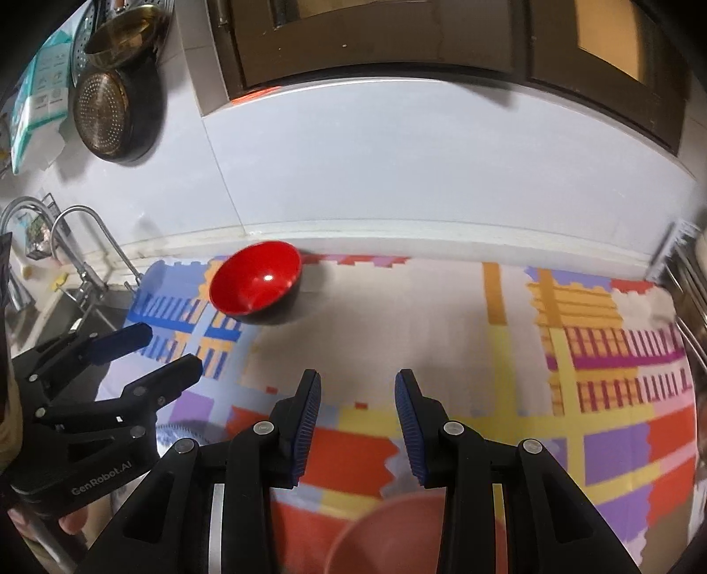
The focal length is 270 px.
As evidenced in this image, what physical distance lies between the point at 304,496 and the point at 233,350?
19.5 centimetres

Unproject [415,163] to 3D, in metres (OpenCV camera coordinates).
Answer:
(0.066, -0.161, 0.278)

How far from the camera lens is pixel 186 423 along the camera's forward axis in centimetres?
25.2

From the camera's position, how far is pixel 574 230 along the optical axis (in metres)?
0.29

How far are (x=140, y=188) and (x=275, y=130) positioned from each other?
0.963ft

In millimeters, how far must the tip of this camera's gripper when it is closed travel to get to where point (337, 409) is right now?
146

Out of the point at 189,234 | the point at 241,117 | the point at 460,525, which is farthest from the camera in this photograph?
the point at 189,234

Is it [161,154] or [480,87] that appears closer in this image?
[480,87]

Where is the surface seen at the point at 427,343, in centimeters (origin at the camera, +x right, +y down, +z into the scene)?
(7.8, 4.3, 29.2)

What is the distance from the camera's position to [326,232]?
0.37 metres

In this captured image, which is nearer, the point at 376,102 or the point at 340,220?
the point at 376,102

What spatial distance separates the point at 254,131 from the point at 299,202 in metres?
0.12

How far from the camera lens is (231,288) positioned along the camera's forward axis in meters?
0.33

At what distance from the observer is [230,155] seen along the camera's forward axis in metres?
0.29

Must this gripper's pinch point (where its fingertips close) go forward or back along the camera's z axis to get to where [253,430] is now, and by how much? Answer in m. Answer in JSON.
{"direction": "back", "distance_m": 0.054}

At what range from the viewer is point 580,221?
0.28 metres

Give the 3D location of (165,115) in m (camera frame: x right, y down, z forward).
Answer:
(-0.263, -0.258, 0.233)

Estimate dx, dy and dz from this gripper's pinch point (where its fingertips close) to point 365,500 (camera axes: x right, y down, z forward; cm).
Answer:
(0.6, 13.7, 6.6)

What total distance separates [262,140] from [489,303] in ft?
1.13

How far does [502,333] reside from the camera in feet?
0.94

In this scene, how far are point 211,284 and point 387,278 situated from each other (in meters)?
0.22

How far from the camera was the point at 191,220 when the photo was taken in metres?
0.39

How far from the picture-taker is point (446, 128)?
23.7 centimetres

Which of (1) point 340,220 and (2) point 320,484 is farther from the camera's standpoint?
(1) point 340,220

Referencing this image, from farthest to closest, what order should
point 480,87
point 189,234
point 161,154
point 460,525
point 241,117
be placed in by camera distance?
point 189,234
point 161,154
point 241,117
point 480,87
point 460,525

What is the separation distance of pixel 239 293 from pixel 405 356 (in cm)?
22.4

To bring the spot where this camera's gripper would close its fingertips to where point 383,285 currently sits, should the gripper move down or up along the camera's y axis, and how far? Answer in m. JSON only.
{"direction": "up", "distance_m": 0.061}
